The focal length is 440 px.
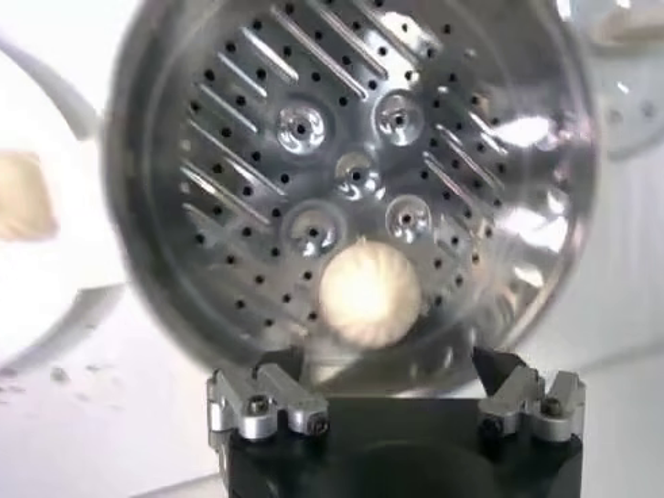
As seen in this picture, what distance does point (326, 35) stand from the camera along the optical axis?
34.3 cm

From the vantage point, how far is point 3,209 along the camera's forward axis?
44.2 cm

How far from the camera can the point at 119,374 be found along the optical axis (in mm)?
489

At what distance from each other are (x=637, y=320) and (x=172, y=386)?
57.7 cm

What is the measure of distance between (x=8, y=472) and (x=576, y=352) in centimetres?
64.5

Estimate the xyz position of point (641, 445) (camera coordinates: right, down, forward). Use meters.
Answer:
(0.283, 0.180, 0.379)

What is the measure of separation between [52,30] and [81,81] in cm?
4.9

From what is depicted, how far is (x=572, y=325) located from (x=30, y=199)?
0.647 m

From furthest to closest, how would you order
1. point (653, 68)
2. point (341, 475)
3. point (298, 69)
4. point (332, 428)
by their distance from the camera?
1. point (653, 68)
2. point (298, 69)
3. point (332, 428)
4. point (341, 475)

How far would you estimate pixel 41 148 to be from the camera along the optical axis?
0.429 m

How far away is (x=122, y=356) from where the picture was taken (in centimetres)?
48.7

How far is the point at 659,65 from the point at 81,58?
2.289 ft

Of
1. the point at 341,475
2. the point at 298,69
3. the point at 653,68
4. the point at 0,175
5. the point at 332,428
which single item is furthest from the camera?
the point at 653,68

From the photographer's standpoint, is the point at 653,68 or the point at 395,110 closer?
the point at 395,110

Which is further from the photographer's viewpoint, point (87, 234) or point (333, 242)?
point (87, 234)

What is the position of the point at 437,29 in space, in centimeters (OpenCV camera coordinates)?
(8.6, -17.9, 35.4)

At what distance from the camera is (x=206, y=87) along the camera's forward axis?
0.334 metres

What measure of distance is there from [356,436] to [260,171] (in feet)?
0.829

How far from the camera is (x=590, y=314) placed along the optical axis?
1.929 feet

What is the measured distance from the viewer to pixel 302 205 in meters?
0.366

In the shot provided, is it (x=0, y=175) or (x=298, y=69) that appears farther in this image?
(x=0, y=175)

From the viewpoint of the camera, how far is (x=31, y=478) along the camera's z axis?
48.9cm

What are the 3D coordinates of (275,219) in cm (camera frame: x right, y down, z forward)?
(-4.5, -2.4, 36.6)
